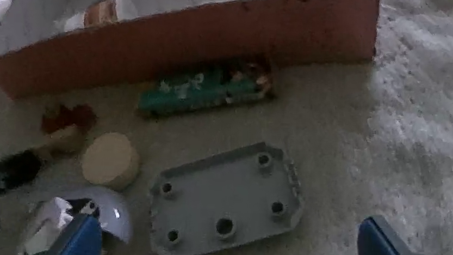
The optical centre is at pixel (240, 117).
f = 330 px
### camera frame is x right, y down, z forward. where is the cream disc, in cm?
(-5.8, 1.9, 15.8)

### in camera coordinates (x right, y down, z forward), what is the position of the green packet? use cm.
(-1.2, -1.9, 17.0)

